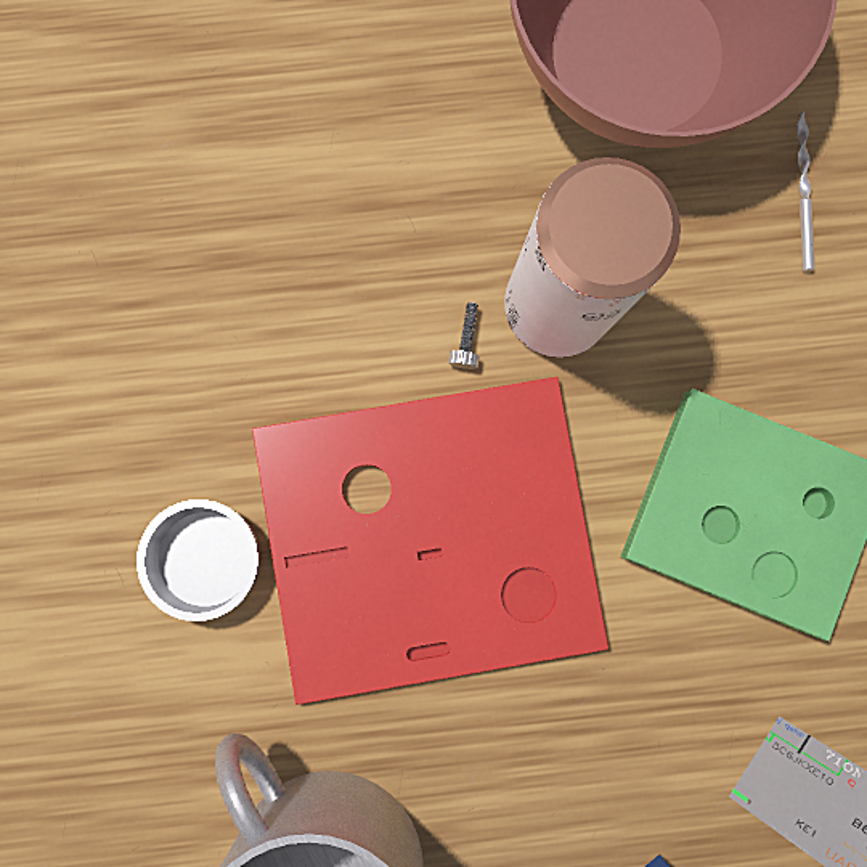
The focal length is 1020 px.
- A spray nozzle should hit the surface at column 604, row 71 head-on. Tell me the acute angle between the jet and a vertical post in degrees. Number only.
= 0
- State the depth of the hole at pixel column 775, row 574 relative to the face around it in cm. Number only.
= 0.4
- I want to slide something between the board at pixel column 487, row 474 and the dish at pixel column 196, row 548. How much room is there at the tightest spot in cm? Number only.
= 0.5
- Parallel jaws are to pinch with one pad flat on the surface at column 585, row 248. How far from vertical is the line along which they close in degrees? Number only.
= 0
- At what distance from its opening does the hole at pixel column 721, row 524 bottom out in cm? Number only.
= 0.6
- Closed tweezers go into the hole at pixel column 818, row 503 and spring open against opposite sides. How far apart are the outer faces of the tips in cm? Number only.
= 1.5
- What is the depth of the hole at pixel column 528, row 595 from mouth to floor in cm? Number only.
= 0.5
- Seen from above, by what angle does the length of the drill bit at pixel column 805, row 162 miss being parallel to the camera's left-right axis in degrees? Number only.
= 90
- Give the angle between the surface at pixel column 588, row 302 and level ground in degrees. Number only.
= 89
